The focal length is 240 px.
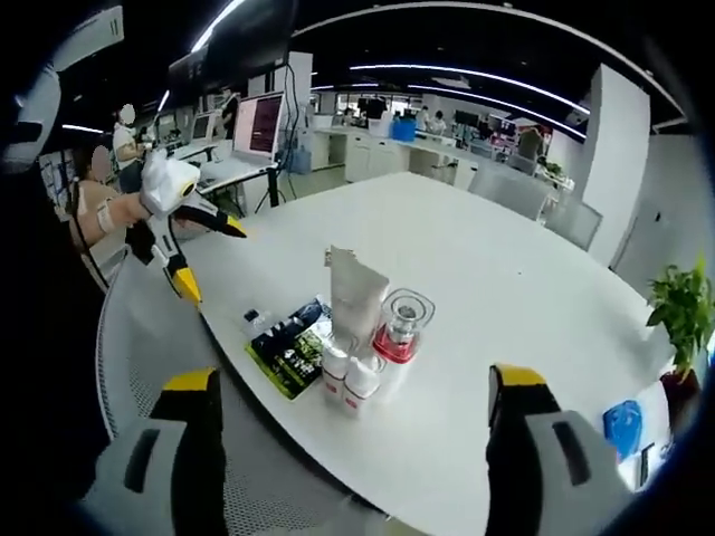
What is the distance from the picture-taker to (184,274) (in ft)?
0.780

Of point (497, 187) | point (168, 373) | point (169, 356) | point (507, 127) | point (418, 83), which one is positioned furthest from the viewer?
point (418, 83)

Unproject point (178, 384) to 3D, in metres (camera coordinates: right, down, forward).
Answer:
(-0.078, 0.052, 0.073)

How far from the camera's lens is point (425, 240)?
1.932ft

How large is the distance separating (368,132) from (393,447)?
3.328 metres

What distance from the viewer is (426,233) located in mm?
619

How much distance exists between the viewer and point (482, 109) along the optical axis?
12.412ft

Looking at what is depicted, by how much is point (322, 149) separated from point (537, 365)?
3.834m

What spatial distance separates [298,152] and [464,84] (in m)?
4.052

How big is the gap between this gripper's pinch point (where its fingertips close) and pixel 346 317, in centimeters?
8.2

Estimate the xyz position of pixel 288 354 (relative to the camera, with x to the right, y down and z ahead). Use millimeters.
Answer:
(-92, 122, 303)

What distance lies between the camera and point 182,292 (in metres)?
0.237

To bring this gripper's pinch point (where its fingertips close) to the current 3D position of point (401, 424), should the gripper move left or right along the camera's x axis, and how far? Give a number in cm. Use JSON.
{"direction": "right", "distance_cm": 4.5}

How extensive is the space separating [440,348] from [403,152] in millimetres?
2776

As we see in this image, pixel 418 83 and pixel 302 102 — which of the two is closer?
pixel 302 102

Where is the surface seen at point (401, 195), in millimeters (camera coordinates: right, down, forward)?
(176, -271, 854)

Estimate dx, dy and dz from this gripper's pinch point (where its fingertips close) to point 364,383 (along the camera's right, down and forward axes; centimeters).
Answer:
(-0.3, 4.4, 5.6)

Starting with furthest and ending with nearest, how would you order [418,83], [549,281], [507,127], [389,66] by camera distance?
[418,83] > [389,66] > [507,127] > [549,281]

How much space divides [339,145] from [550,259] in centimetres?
363.2

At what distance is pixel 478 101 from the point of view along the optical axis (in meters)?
3.835

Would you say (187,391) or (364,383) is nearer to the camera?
(187,391)

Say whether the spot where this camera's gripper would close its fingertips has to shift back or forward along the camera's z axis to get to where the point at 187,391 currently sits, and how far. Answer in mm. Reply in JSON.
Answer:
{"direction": "back", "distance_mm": 57}

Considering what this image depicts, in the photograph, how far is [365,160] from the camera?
2838 millimetres

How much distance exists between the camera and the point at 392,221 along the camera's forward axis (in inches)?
26.14

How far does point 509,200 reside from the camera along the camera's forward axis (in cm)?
98.3

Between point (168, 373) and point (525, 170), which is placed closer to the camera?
point (168, 373)

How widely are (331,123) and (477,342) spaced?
3873 millimetres
